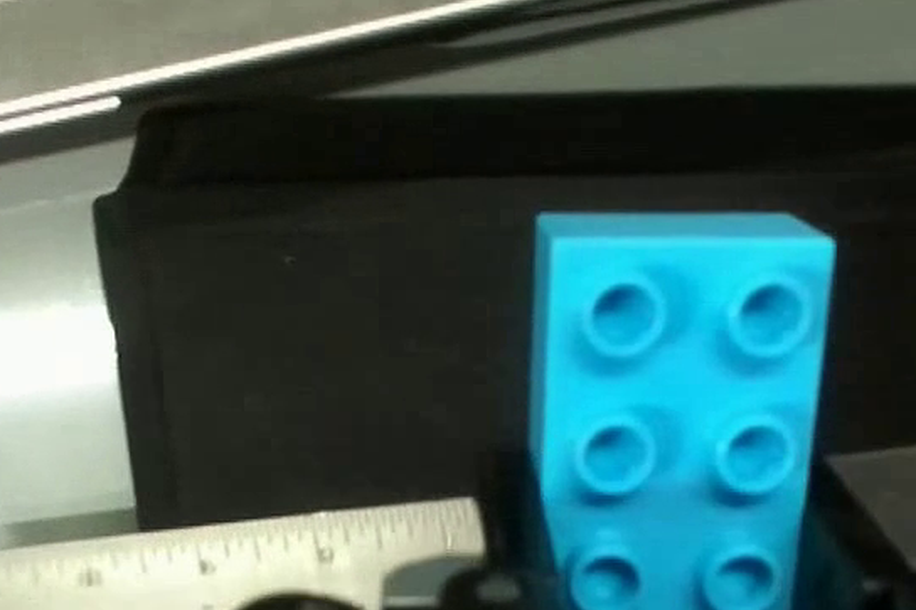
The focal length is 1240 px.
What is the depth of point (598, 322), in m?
0.154
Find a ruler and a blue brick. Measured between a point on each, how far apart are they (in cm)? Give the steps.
Ruler: pixel (181, 583), depth ~ 24.3 cm
Blue brick: pixel (677, 420), depth ~ 15.7 cm
Gap across the image ~ 8.6 cm
Depth gap = 24.3 - 15.7 = 8.6 cm
Distance = sqrt(gap across the image**2 + depth gap**2) = sqrt(8.6**2 + 8.6**2) = 12.2 cm
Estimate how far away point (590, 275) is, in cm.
15.2
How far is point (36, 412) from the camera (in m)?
0.294
